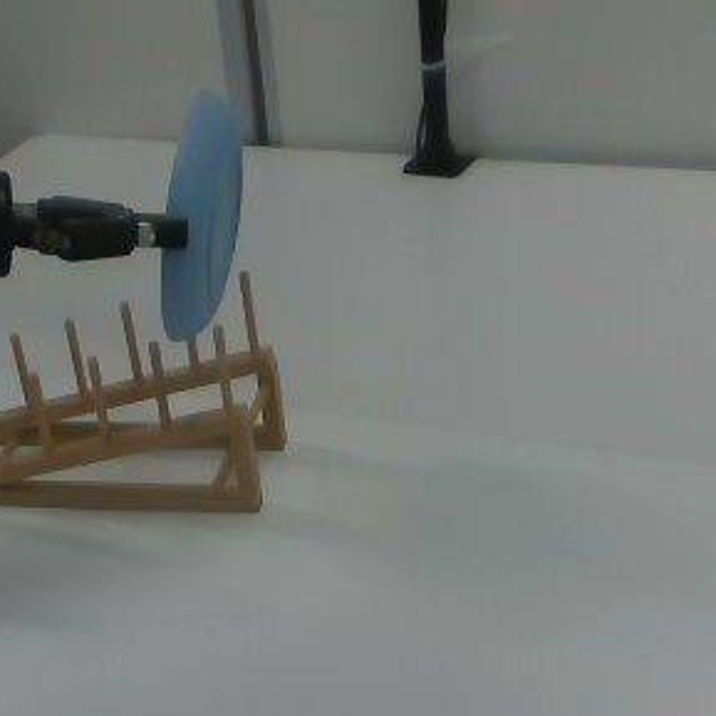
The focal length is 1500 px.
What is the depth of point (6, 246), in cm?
104.1
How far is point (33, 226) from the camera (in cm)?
103.5
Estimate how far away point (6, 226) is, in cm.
103.6
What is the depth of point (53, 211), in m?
1.06
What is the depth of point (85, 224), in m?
1.03
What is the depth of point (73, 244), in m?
1.02
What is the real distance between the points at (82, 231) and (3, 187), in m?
0.07
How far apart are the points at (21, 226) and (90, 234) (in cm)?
4.8
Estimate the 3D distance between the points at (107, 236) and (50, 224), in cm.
6.7
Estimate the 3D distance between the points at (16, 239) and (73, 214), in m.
0.05
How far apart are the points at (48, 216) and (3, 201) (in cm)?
3.3
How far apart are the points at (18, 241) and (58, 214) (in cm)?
3.9
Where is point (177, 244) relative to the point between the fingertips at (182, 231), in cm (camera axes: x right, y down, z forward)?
-0.3, 1.0, -0.7
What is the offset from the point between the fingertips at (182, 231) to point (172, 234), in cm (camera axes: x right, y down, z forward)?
-0.7, 0.5, -1.7
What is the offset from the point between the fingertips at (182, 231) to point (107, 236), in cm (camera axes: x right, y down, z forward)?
-5.4, 0.4, 0.1
